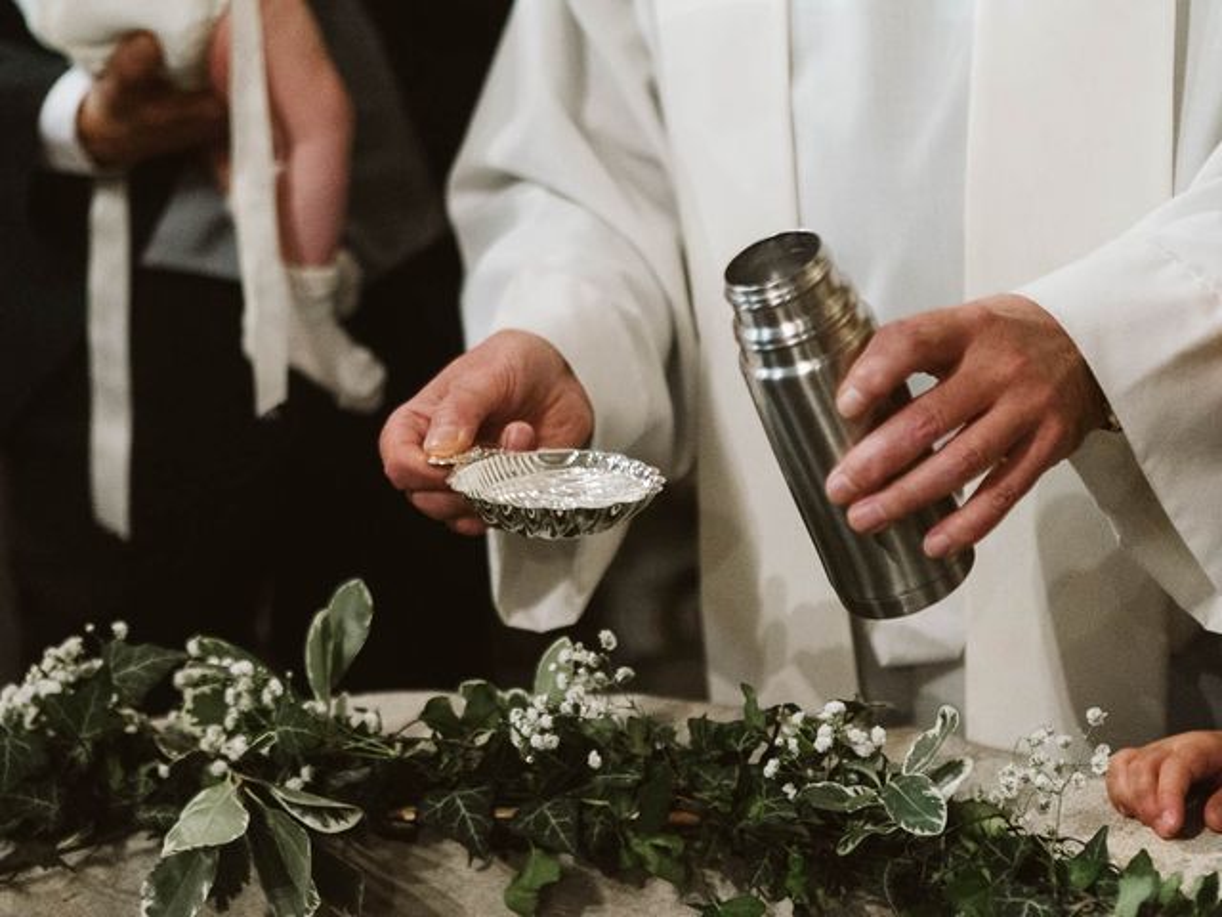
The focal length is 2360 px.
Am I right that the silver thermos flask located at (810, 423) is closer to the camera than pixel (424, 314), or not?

Yes.

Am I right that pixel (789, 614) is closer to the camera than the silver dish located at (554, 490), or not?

No.

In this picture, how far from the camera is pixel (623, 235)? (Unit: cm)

About 171.1 centimeters.

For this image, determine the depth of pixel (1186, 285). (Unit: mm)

About 1377 millimeters.

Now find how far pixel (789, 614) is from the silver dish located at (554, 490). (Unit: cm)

About 35.4 centimeters.

